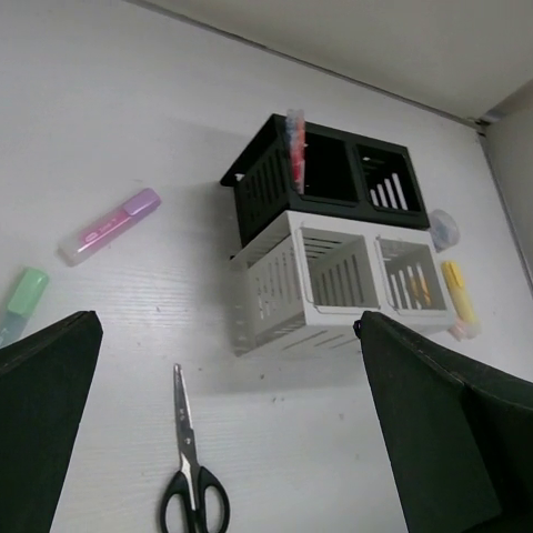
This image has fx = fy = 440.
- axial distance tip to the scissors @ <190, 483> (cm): 1.6
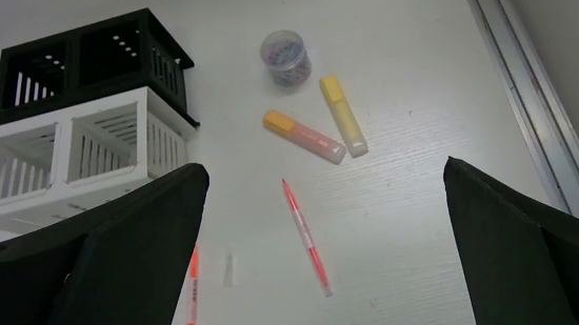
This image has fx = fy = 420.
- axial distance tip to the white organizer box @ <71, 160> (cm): 15.8
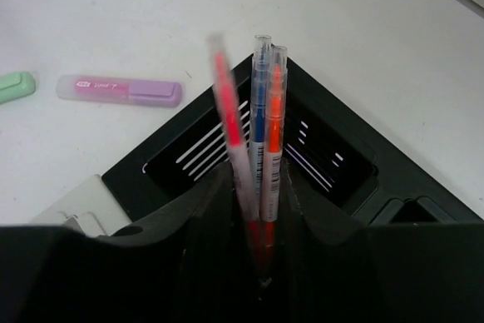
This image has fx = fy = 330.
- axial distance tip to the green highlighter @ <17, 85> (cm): 14.3
